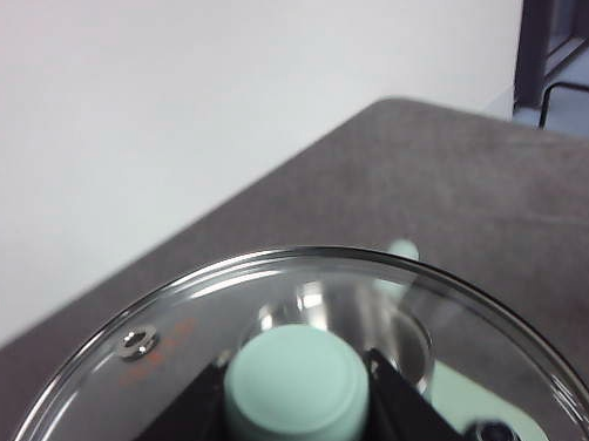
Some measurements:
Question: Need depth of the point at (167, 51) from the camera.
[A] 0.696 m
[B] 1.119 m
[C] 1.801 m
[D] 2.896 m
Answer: A

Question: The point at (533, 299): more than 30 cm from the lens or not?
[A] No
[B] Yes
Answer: B

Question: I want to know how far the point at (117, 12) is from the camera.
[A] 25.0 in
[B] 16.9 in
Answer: A

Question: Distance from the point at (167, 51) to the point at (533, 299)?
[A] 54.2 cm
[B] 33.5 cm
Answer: A

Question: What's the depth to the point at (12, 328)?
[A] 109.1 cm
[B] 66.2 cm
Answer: B

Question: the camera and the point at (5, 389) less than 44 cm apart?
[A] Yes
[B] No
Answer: B

